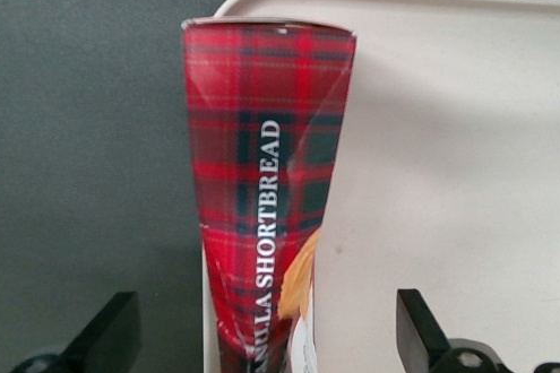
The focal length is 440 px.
claw tip to the red cookie box near 265,161 distance: 3.1 inches
forward distance from the fingertips along the gripper's pointing direction to the off-white tray near 498,161: 2.7 inches
L/R of the off-white tray near 498,161 w.r.t. gripper: Right
